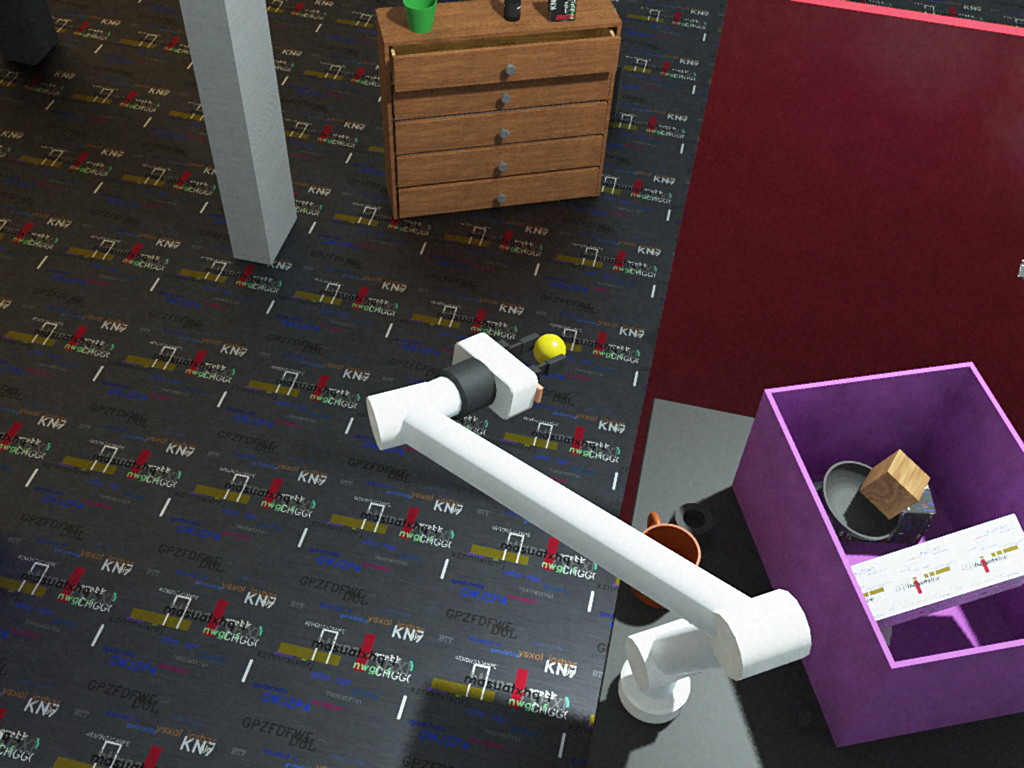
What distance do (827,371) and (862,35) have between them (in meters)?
0.69

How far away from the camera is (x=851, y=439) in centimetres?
154.1

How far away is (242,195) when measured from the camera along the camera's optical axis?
2.89 m

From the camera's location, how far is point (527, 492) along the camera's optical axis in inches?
45.28

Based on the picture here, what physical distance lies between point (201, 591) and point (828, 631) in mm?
1536

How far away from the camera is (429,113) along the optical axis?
2.95 m

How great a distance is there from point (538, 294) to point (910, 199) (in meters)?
1.47

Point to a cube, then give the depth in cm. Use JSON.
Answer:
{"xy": [894, 484], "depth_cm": 133.2}

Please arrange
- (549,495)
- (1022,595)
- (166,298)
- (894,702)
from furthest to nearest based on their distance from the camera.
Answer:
(166,298)
(1022,595)
(894,702)
(549,495)

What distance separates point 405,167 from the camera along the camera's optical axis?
3073 millimetres

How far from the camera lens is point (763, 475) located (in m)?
1.46

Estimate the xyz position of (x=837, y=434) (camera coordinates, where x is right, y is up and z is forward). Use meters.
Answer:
(0.461, -0.072, 1.524)

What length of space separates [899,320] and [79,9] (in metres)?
3.26

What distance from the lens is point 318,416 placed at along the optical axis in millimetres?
2729

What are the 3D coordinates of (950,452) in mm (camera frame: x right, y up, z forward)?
(625, -98, 1533)

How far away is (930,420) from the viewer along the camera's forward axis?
60.82 inches

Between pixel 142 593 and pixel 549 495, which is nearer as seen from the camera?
pixel 549 495

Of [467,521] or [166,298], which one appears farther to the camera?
[166,298]
